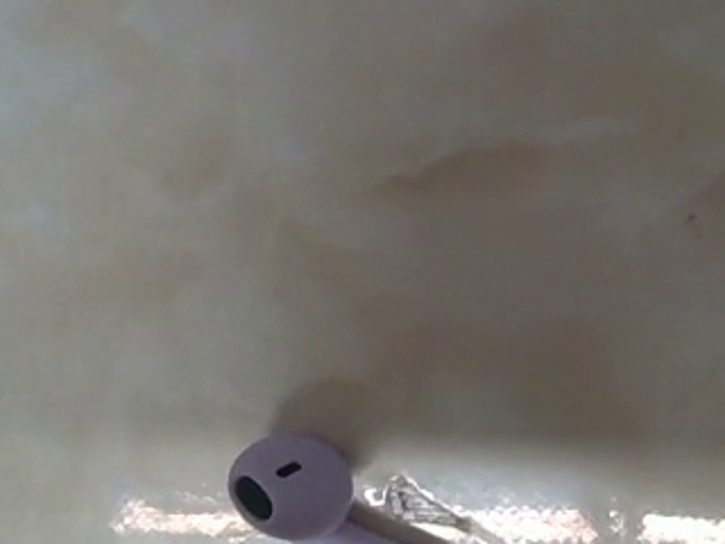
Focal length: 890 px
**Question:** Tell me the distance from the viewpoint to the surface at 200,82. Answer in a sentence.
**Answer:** Seen from the camera, the surface at 200,82 lies at a depth of 4.6 in.

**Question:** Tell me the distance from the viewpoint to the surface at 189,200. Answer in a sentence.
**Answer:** Seen from the camera, the surface at 189,200 lies at a depth of 4.8 in.

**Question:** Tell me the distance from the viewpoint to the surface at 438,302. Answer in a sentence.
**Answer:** Seen from the camera, the surface at 438,302 lies at a depth of 4.6 in.

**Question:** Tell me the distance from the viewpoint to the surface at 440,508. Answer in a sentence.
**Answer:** Seen from the camera, the surface at 440,508 lies at a depth of 4.8 in.

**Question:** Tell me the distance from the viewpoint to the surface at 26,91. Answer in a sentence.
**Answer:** Seen from the camera, the surface at 26,91 lies at a depth of 4.8 in.

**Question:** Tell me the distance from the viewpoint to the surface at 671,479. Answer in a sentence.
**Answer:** Seen from the camera, the surface at 671,479 lies at a depth of 4.5 in.

